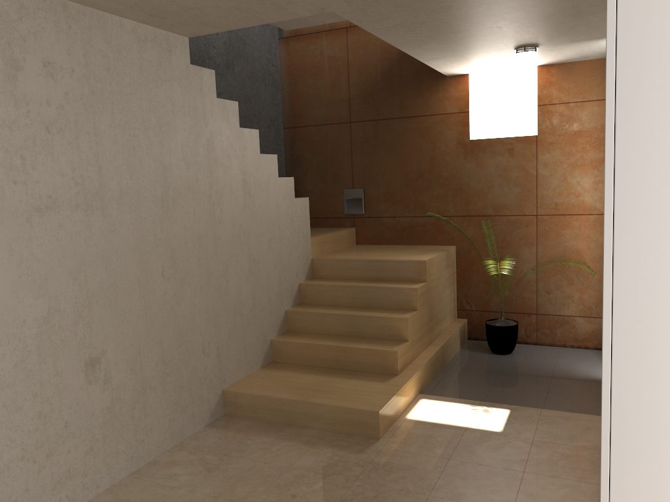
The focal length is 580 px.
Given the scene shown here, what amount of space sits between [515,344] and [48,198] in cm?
397

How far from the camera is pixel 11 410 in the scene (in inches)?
102

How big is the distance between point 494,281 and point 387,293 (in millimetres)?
1395

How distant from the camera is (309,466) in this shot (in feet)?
10.6

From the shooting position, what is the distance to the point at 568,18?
356 centimetres

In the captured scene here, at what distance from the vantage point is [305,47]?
601 cm

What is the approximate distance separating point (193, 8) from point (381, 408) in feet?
8.23

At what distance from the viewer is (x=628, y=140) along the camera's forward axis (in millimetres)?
1345

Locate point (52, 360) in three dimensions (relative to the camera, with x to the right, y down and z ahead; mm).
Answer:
(-1347, 523, 2769)

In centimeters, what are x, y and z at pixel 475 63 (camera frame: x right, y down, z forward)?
(118, -158, 488)

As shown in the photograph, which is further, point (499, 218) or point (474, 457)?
point (499, 218)

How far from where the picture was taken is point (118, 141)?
312 cm

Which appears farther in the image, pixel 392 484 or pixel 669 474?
pixel 392 484

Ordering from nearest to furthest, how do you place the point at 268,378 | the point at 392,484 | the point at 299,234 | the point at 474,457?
the point at 392,484 → the point at 474,457 → the point at 268,378 → the point at 299,234

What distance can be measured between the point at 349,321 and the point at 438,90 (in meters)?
2.44

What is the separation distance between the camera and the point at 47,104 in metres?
2.72

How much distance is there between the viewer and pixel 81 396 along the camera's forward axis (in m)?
2.92

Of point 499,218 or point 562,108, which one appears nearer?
point 562,108

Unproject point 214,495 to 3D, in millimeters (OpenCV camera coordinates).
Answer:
(-617, 1253, 2967)

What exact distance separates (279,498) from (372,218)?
3473mm

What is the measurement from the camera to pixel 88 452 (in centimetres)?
297

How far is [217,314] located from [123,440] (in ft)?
3.38

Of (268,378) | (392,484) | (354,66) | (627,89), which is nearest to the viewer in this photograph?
(627,89)
